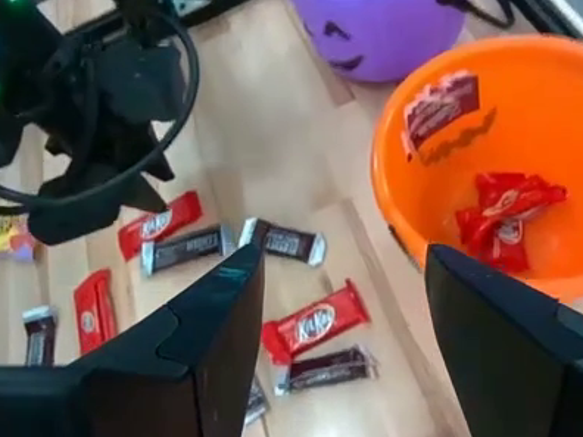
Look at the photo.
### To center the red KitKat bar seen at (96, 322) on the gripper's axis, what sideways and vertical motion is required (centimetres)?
The alignment correction needed for the red KitKat bar seen at (96, 322) in gripper coordinates is 20.4 cm to the left and 20.7 cm down.

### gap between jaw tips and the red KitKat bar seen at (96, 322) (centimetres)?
From the end effector fingertips to the red KitKat bar seen at (96, 322) it is 39.1 cm.

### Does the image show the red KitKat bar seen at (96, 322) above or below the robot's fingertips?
The red KitKat bar seen at (96, 322) appears below the robot's fingertips in the image.

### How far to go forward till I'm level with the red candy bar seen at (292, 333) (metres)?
Along the tool axis, the red candy bar seen at (292, 333) sits beyond the tool tip by 0.220 m.

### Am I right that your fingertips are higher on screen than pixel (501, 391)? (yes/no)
Yes.

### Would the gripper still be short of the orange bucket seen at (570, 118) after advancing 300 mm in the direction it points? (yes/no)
No

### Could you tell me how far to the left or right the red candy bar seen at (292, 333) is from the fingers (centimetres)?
For the fingers to line up with the red candy bar seen at (292, 333), the hand should shift 2.7 cm to the left.

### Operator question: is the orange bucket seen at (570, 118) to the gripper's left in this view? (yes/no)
No

